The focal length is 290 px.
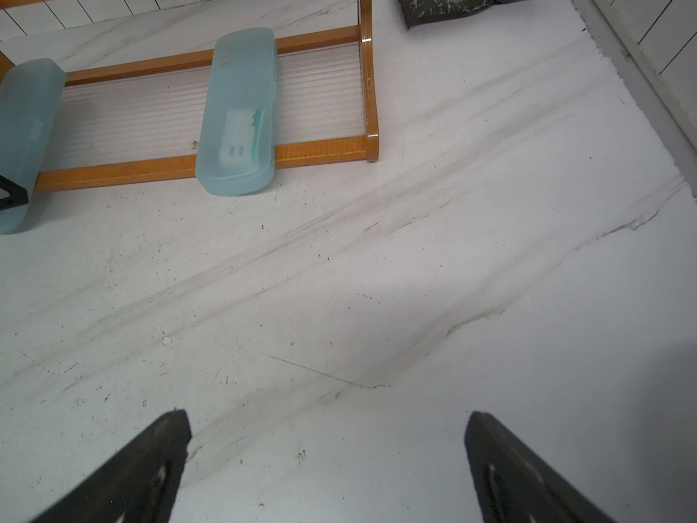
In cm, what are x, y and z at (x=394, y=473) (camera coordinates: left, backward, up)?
(-3.0, -20.0, -13.3)

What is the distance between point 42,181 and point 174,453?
389 mm

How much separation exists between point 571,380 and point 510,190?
151mm

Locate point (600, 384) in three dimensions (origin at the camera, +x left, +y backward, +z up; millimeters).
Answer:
(-172, -214, -79)

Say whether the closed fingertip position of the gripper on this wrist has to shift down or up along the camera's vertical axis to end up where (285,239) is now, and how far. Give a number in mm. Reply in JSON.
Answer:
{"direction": "up", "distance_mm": 70}

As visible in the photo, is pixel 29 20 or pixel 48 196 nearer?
pixel 48 196

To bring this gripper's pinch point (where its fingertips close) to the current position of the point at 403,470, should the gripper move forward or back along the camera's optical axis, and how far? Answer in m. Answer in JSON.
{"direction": "forward", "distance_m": 0.105}

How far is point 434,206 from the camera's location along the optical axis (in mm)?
276

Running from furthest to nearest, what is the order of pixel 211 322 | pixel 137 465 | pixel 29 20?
pixel 29 20 > pixel 211 322 > pixel 137 465

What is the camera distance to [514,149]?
0.966 ft

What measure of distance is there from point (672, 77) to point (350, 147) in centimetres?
33.2

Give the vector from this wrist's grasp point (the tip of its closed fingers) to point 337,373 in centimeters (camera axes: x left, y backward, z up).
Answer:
(0.3, -13.1, -3.0)

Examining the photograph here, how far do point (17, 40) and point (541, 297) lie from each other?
0.858 metres

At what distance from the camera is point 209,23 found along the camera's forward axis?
16.96 inches

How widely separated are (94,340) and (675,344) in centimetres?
45.6

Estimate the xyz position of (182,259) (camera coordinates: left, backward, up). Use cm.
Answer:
(16.1, -27.2, 0.1)

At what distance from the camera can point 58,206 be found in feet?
1.012

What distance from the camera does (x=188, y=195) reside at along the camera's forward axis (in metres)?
0.302

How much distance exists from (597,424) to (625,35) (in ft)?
1.309

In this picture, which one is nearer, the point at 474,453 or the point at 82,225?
the point at 474,453

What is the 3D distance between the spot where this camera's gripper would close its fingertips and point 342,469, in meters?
0.136

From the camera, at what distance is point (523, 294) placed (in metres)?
0.241

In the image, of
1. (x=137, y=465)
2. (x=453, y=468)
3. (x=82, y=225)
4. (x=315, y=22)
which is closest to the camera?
(x=137, y=465)

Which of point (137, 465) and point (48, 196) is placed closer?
point (137, 465)

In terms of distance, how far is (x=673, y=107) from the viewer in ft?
0.992

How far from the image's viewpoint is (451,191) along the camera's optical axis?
0.923 ft

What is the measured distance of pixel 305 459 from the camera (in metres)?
0.206
